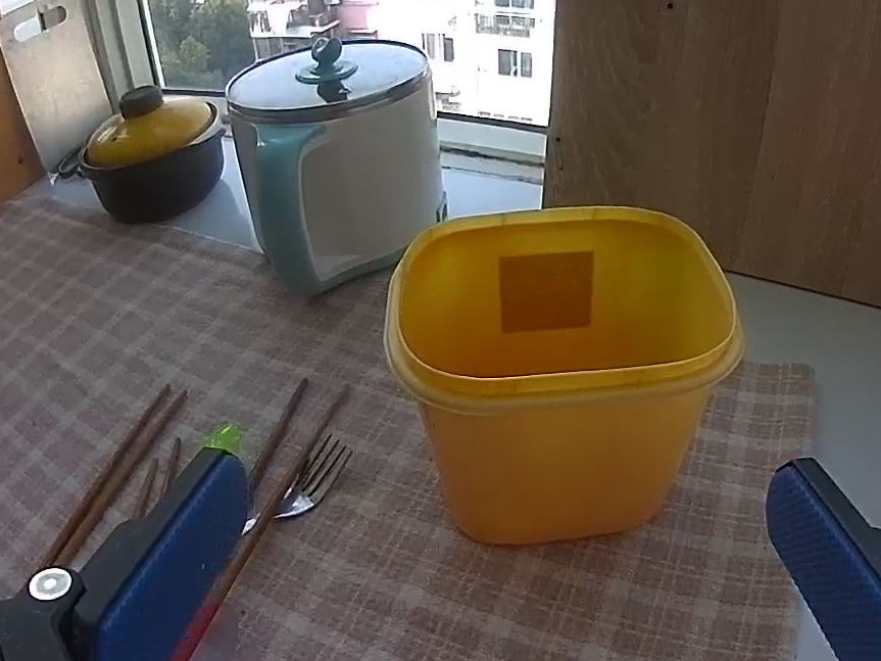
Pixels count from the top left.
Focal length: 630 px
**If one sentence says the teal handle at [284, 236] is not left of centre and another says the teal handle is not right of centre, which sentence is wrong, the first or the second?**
the first

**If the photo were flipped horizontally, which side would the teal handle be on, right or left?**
right

